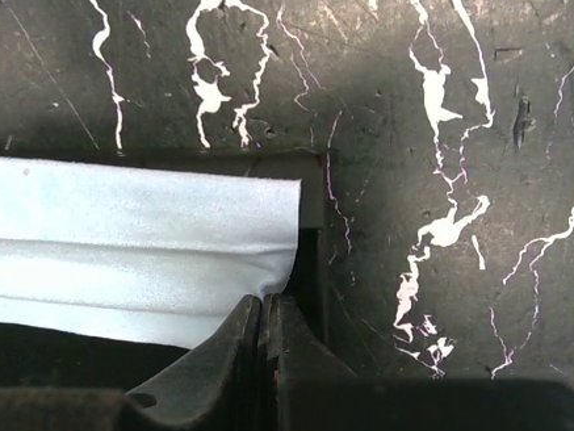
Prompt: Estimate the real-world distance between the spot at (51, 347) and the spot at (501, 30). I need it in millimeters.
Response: 168

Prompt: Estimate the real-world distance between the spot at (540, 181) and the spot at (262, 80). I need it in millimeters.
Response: 86

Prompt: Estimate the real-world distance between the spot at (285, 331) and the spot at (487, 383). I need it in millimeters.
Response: 76

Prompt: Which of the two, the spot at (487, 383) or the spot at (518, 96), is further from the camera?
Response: spot at (518, 96)

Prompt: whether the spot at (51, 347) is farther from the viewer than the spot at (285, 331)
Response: yes

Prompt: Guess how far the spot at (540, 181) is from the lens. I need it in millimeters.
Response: 148

